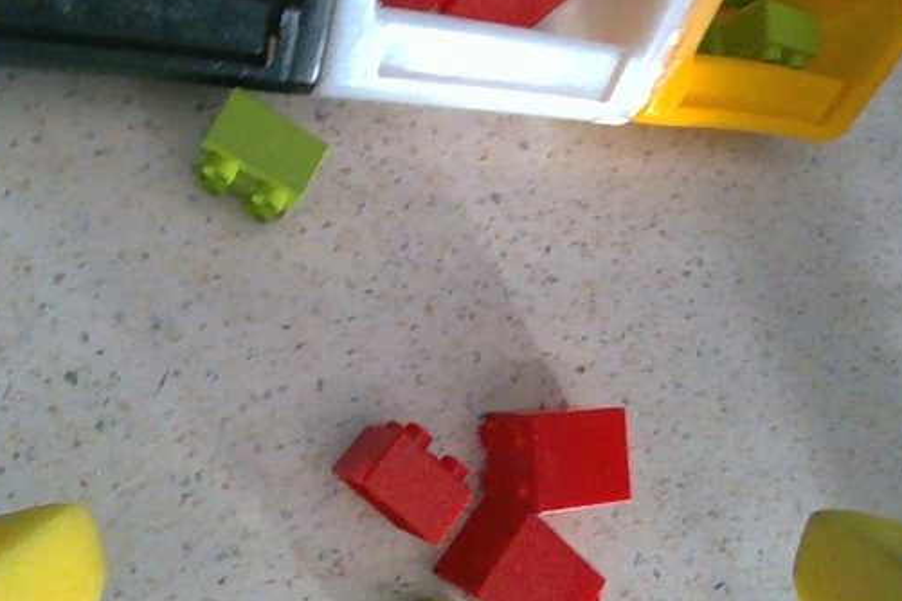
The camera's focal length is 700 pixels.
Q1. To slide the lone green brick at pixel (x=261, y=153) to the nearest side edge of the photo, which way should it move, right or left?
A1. left

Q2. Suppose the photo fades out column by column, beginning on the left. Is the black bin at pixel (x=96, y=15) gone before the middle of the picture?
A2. yes

